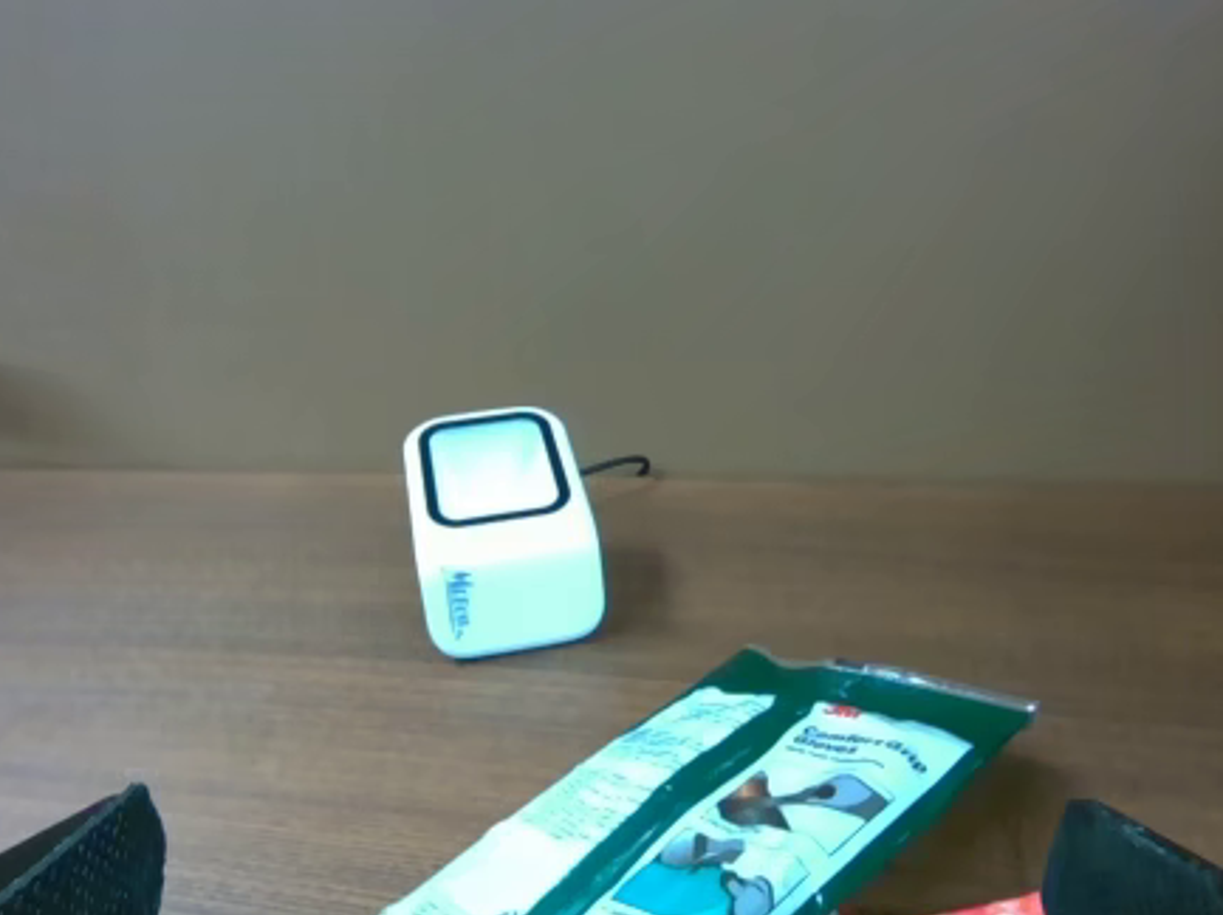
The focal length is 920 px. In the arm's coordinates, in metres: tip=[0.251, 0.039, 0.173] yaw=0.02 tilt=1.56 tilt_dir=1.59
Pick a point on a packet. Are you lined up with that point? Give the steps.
Packet: pixel (628, 902)
Where the gripper would land if it went straight down: below the image
Gap right in the image ≈ -0.002 m
Gap up in the image ≈ 0.125 m
Image right, in the arm's axes = (cos(yaw), sin(yaw)) = (cos(0.02), sin(0.02)) = (1.000, 0.020)
Image up, in the arm's axes = (-sin(yaw), cos(yaw)) = (-0.020, 1.000)
Move = gap right × image right + gap up × image up = -0.002 × (1.000, 0.020) + 0.125 × (-0.020, 1.000) = (-0.005, 0.125) m
Goal = tip + move = (0.251, 0.039) + (-0.005, 0.125) = (0.246, 0.164) m
Length of the move = √((-0.005)² + 0.125²) = 0.125 m
Lined up (within 0.02 m)? 0.125 ≥ 0.02, so no
